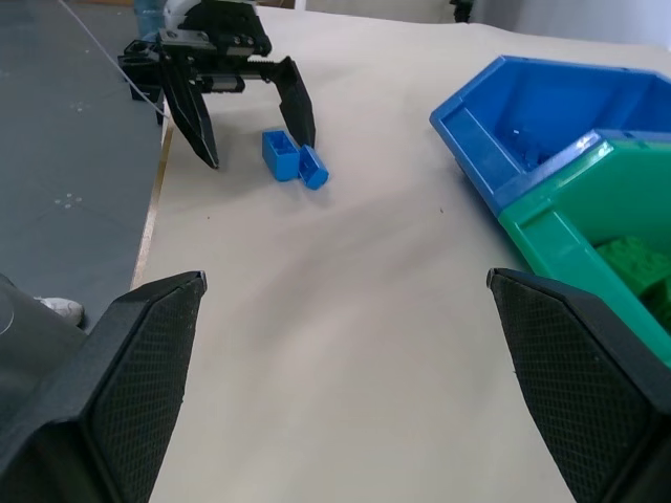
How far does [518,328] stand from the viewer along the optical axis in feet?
0.293

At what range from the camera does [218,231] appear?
236 mm

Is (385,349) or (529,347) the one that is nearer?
(529,347)

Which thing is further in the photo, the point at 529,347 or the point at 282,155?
the point at 282,155

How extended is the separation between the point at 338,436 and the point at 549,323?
0.362 ft

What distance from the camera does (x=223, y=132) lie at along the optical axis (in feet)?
1.008

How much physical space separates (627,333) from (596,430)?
0.053ft

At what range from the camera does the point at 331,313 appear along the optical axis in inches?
8.11

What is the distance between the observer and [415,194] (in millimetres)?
290

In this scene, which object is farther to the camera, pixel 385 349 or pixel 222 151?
pixel 222 151

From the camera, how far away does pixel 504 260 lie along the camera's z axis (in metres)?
0.251

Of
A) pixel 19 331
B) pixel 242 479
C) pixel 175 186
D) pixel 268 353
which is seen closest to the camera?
pixel 242 479

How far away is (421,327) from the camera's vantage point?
0.207 m

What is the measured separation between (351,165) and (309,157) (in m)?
0.042

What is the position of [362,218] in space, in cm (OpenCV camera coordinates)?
(2.0, -2.0, 26.4)

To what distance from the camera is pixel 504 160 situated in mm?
255

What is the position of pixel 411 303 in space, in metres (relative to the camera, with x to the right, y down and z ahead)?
(0.042, 0.028, 0.218)

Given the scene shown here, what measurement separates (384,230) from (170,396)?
0.195m

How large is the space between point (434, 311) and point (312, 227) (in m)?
0.086

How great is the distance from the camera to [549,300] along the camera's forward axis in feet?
0.253

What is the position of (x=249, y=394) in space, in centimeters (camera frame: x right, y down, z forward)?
(-3.3, 5.9, 16.9)

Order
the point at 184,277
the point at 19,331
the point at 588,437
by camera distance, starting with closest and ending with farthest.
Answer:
the point at 588,437 < the point at 184,277 < the point at 19,331

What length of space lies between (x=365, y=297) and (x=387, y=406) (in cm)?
5.9
